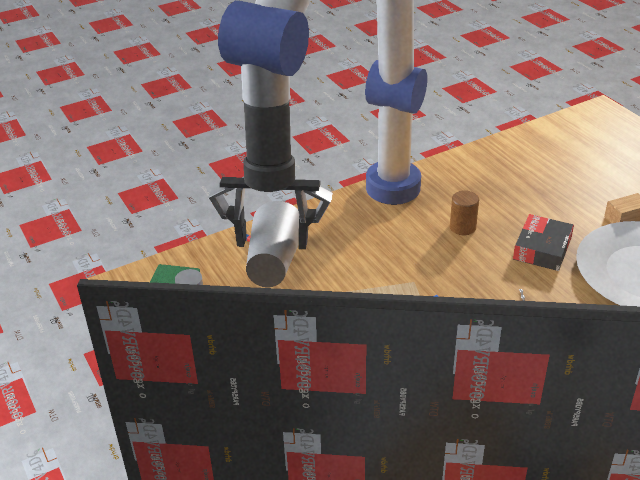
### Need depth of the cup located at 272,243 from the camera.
It's about 1.1 m away.

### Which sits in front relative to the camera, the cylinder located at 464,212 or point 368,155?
It looks like the cylinder located at 464,212 is nearer.

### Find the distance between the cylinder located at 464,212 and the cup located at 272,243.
About 0.4 m apart.

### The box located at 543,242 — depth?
I'd say 1.3 m.

